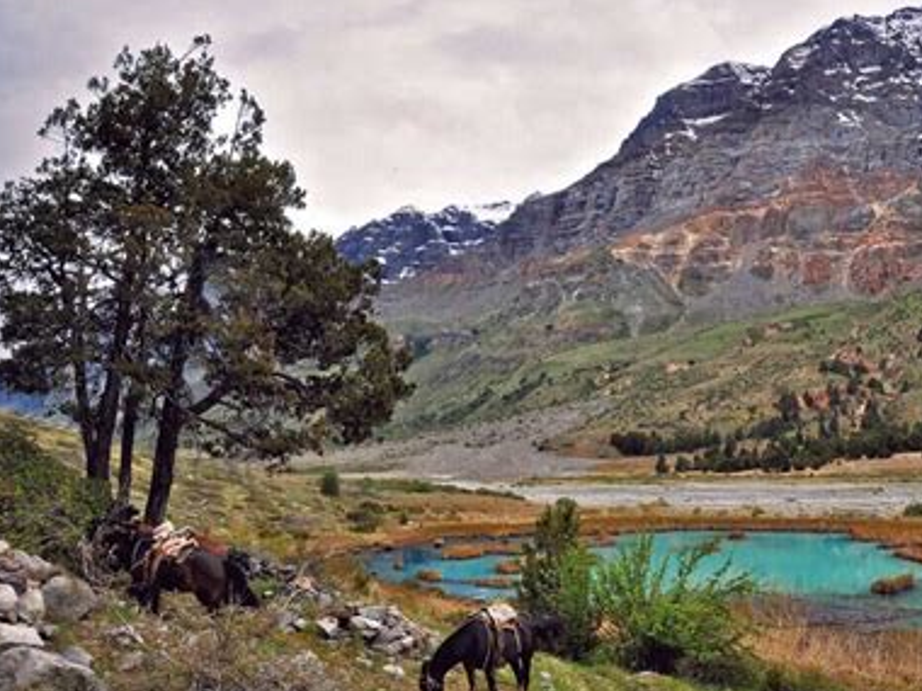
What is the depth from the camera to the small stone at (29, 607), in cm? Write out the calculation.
Edges: (31, 587), (31, 623)
True size across the view ≈ 38.3 cm
Size in pixels = 623 - 587 = 36 px
Focal length ≈ 1030 px
Distance from the camera = focal length * true size / size in pixels = 1030 * 38.3 / 36 = 1095.8 cm
